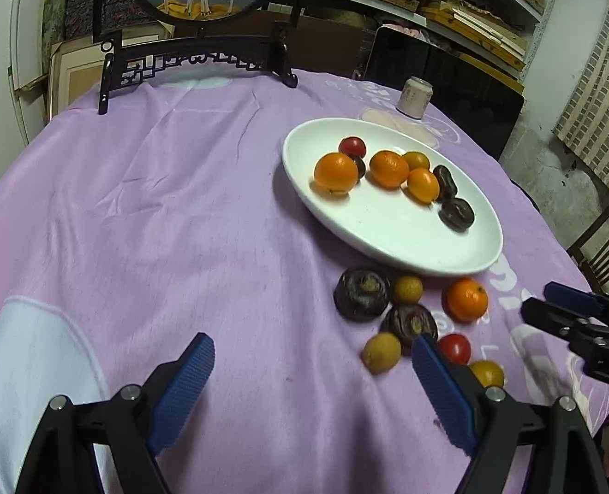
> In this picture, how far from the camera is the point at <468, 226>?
10.9 in.
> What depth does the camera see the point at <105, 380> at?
4.7 in.
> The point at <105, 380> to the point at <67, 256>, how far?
4.3 in.
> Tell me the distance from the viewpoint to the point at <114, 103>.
14.5 in.
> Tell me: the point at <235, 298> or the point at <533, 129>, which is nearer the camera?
The point at <235, 298>.
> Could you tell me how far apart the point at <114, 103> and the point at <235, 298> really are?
17.6 in.
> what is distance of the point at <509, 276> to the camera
10.4 in.
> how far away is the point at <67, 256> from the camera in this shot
6.5 in.
